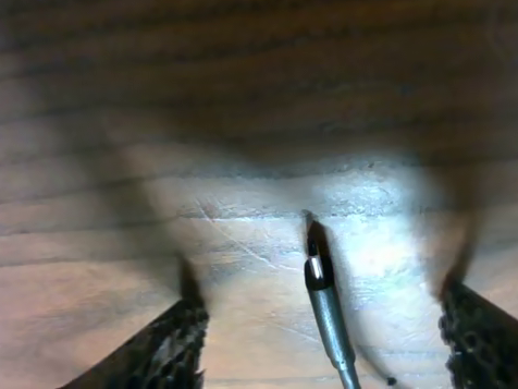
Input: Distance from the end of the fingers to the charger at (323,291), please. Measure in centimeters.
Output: 2.2 centimeters
